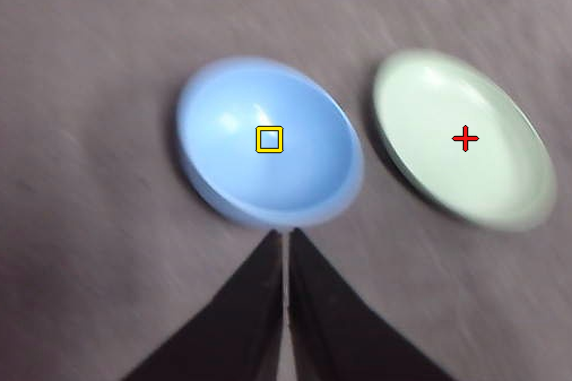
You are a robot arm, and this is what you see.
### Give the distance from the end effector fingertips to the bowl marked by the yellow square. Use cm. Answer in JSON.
{"estimate_cm": 29.3}

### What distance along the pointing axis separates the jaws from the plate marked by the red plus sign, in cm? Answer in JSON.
{"estimate_cm": 38.4}

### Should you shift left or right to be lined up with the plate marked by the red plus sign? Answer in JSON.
{"estimate": "right"}

